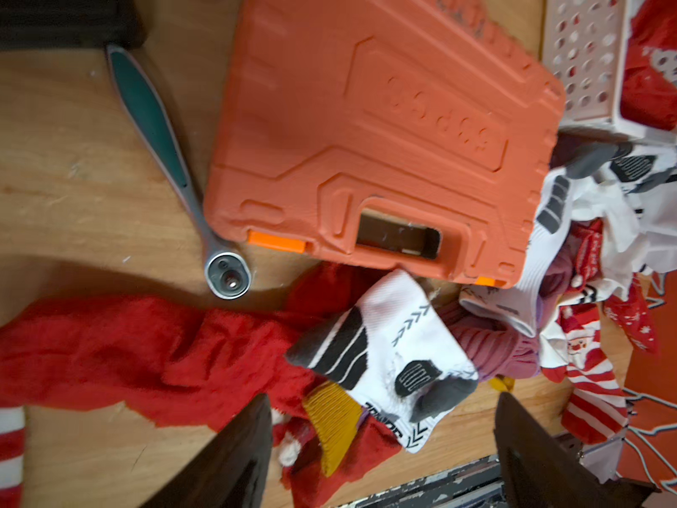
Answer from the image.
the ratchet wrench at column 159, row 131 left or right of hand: left
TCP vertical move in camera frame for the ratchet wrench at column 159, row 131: up
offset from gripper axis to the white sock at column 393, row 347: right 0.010 meters, down 0.086 meters
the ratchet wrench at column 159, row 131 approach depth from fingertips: 0.115 meters
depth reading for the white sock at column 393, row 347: 0.232 meters
